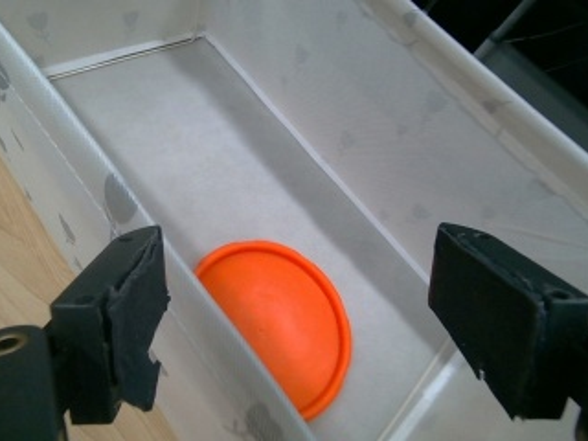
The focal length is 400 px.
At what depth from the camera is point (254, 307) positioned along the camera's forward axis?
0.333m

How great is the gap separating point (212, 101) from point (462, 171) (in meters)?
0.261

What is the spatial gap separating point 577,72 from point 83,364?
5.396 ft

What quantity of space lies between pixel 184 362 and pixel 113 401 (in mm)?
103

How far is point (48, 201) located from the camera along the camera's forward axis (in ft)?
0.769

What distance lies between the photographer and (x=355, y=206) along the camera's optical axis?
1.424ft

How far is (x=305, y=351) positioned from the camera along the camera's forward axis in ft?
1.085

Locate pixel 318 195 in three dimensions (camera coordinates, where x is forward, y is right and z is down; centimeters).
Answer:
(42.3, 2.5, -2.6)

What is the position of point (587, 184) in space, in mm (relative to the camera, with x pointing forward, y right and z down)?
(288, 201, -25)

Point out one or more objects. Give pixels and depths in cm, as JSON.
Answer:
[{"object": "orange round plastic lid", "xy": [276, 318], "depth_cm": 33.5}]

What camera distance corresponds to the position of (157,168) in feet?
1.210

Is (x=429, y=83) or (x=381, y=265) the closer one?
(x=429, y=83)

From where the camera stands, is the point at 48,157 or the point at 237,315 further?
the point at 237,315

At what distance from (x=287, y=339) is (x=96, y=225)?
0.670ft

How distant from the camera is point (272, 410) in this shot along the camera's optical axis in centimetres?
12.7

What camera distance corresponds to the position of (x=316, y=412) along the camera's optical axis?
30.8 centimetres

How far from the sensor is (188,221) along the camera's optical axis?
35.5 centimetres

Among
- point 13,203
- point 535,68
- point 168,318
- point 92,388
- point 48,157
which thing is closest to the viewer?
point 92,388
